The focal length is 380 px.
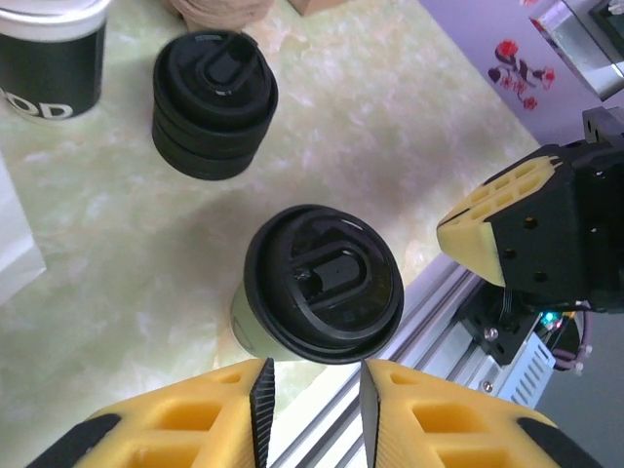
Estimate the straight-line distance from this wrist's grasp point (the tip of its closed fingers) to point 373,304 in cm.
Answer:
10.5

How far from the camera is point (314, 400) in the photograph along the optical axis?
291 millimetres

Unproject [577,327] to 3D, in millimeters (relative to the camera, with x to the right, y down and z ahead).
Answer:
(311, 109, 443)

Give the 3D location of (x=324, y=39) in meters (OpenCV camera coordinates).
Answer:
(0.015, -0.234, 0.459)

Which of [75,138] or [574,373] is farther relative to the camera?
[574,373]

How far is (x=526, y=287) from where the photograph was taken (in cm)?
17.7

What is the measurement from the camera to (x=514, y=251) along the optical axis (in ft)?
0.566

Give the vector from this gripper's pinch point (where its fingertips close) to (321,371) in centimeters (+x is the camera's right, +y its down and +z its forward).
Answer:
(0.6, 7.8, 20.4)

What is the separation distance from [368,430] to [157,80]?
257mm

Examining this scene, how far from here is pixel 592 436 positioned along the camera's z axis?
15.94 inches

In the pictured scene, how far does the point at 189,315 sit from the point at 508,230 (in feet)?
0.705

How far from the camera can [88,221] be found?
273 millimetres

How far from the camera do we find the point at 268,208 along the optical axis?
0.338 m

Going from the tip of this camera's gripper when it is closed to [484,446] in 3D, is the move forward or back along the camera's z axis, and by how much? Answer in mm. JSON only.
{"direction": "back", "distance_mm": 38}

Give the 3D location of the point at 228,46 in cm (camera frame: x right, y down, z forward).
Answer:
(-5.9, -13.3, 27.1)

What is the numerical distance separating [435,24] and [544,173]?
1.690ft

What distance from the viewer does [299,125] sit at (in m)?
0.390

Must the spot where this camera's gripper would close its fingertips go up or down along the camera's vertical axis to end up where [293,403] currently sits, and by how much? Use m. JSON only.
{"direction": "down", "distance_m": 0.095}

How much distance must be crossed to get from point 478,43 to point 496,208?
57.5 centimetres

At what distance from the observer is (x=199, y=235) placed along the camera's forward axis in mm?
303

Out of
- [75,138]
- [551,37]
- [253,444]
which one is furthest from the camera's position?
[75,138]

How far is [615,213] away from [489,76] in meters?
0.576

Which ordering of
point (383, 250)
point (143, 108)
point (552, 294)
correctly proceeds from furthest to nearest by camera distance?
point (143, 108) → point (383, 250) → point (552, 294)

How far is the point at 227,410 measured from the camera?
2.52 inches

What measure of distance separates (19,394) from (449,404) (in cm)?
25.5

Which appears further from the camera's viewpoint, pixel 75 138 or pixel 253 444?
pixel 75 138
